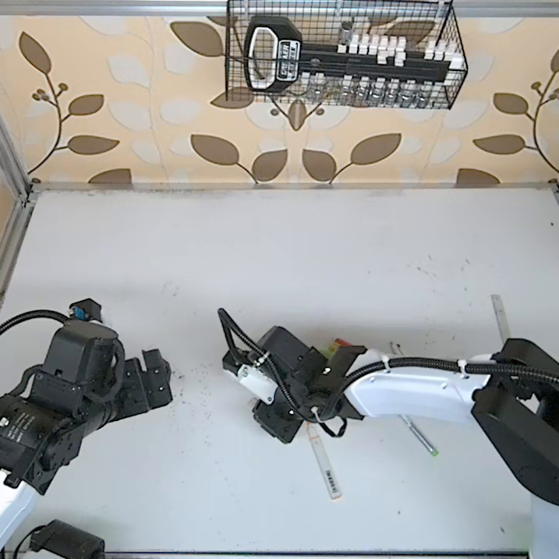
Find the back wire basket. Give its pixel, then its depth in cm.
(390, 40), 83.1 cm
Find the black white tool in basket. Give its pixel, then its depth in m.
(276, 58), 0.865 m
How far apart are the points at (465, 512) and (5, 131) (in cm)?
108.7
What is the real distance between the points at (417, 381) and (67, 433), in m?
0.340
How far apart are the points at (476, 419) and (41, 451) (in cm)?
37.6
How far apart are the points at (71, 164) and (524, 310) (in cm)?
95.5
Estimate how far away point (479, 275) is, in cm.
109.7
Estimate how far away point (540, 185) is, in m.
1.250
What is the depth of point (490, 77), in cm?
106.4
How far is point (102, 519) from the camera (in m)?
0.834
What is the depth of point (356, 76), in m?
0.883
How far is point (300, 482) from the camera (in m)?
0.850
